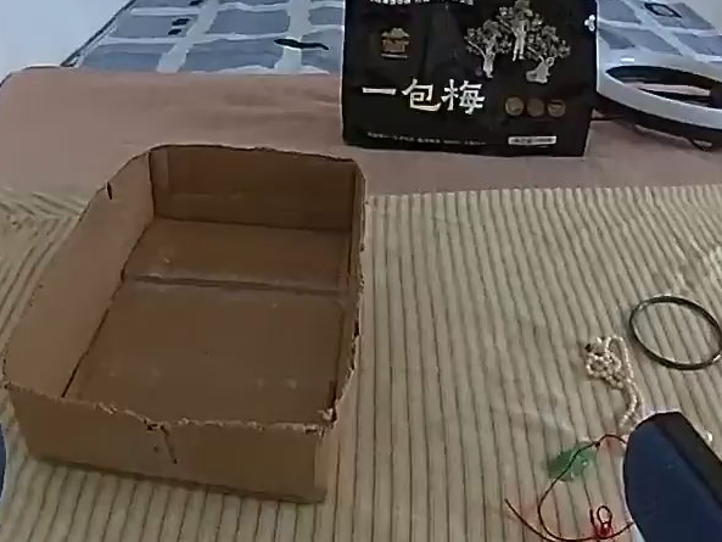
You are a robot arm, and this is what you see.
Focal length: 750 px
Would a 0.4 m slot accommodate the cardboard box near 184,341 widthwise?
Yes
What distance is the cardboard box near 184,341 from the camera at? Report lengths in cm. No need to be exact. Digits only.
45
